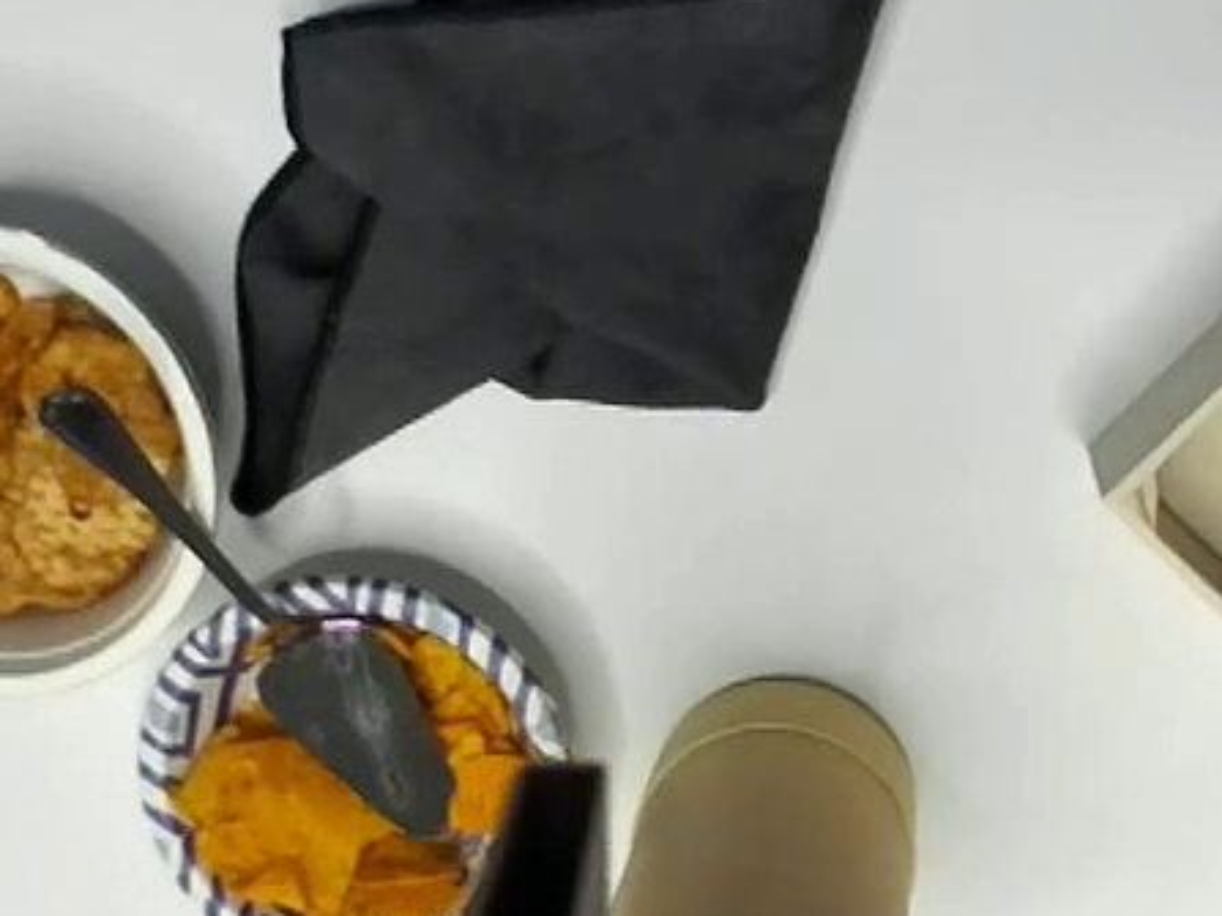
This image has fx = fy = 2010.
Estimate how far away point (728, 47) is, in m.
0.59
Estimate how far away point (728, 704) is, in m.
0.68
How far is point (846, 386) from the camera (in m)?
0.66
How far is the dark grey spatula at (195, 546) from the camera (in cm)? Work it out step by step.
Physical size ≈ 18.6 cm
Edge pixels: (46, 397), (450, 801)
Size in pixels = √((450 - 46)² + (801 - 397)²) = 571 px
Distance = focal length · physical size / size in pixels = 2010 · 18.6 / 571 = 65.5 cm
